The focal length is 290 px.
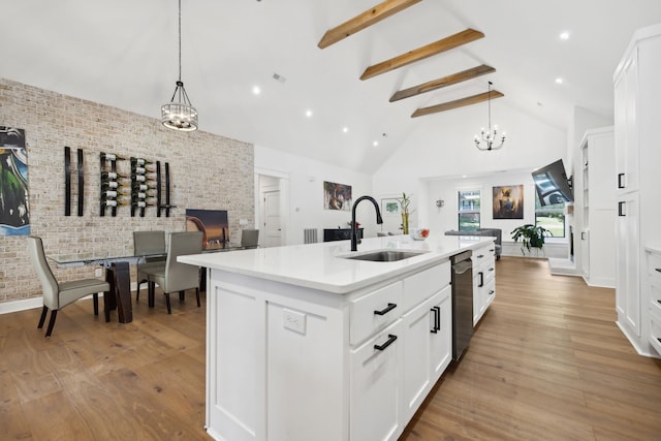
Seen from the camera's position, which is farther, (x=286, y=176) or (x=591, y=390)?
(x=286, y=176)

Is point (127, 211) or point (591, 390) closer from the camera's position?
point (591, 390)

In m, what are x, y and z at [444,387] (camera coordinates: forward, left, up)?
(1.83, -0.73, -1.07)

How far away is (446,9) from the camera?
167 inches

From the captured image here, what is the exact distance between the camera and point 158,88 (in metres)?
4.45

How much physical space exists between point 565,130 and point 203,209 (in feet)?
29.0

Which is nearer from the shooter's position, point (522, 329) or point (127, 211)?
point (522, 329)

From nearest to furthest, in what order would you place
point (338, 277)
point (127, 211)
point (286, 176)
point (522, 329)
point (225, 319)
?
point (338, 277)
point (225, 319)
point (522, 329)
point (127, 211)
point (286, 176)

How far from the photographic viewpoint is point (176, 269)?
335 cm

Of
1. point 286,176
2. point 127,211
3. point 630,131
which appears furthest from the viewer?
point 286,176

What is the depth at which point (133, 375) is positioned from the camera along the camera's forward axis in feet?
6.63

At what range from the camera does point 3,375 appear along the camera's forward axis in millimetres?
2018

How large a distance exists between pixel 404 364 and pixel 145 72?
5.01m

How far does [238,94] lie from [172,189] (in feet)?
6.82

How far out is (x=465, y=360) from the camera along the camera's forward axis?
2.18 m

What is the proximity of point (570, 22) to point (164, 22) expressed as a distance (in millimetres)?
4812

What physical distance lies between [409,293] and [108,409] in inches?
72.0

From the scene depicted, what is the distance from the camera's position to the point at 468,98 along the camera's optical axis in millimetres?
8141

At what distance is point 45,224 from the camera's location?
3.83 metres

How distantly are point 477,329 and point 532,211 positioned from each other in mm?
7613

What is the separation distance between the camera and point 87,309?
362 cm

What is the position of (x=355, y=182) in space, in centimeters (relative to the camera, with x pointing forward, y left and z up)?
(984, -87, 132)

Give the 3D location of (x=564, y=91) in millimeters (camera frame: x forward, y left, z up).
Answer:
(5043, -4129, 2279)
